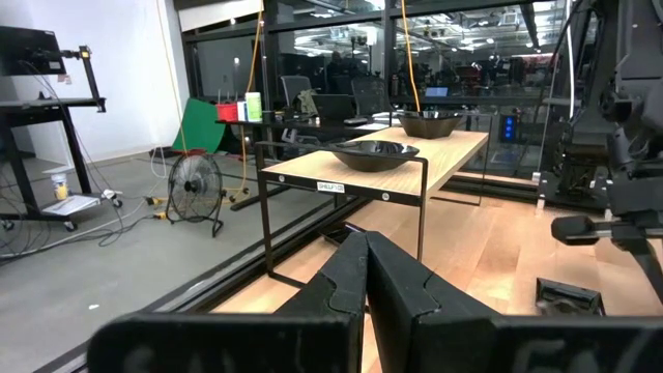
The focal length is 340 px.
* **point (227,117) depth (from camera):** 3.1 m
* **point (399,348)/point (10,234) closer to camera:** point (399,348)
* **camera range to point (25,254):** 2.5 m
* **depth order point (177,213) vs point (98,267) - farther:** point (177,213)
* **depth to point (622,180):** 0.4 m
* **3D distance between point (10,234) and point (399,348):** 3.9 m
